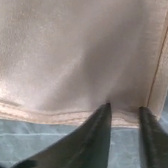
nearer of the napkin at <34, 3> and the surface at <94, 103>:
The napkin at <34, 3>.
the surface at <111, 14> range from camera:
12.9cm.
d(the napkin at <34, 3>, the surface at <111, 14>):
3.4cm.
